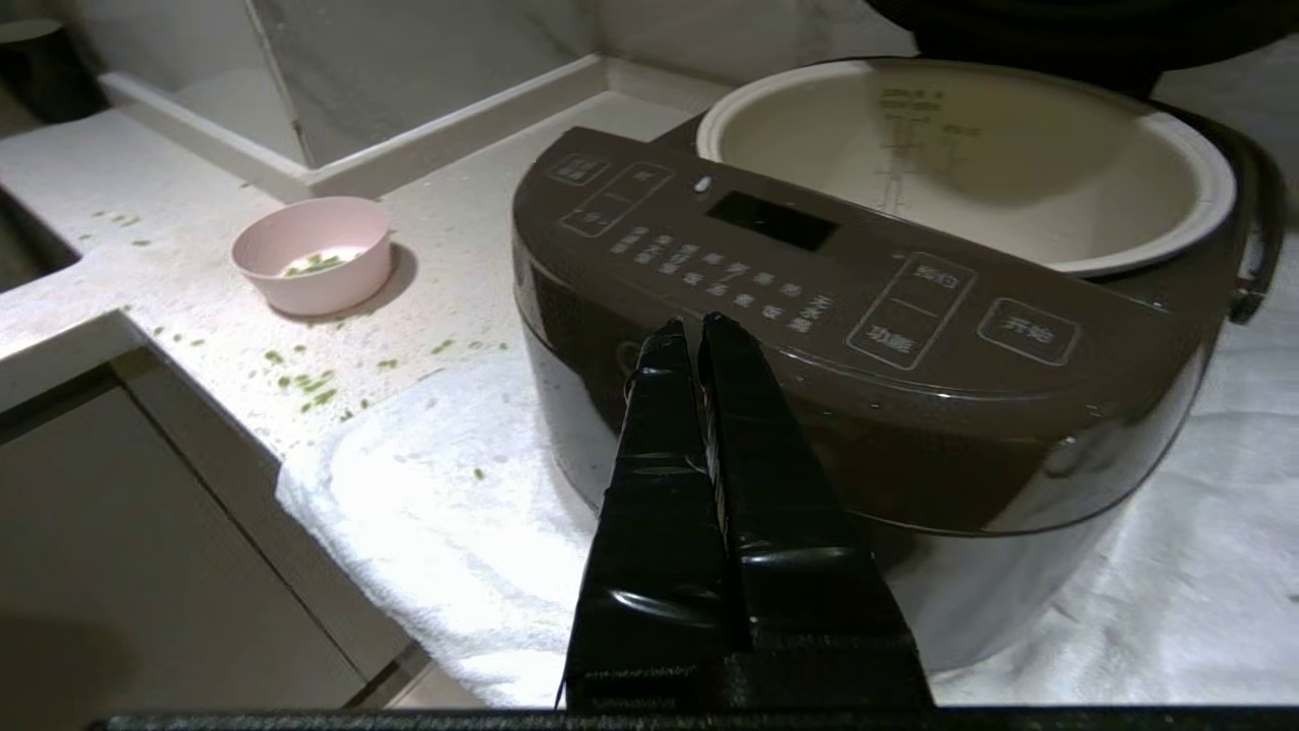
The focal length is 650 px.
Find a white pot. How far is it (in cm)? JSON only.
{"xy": [974, 153], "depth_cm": 40.5}
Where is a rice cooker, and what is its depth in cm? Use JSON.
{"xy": [811, 405], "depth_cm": 16.8}
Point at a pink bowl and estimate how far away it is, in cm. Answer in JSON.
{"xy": [314, 253], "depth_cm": 56.0}
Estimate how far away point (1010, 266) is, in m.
0.186
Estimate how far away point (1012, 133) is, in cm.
38.5
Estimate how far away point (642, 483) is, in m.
0.093
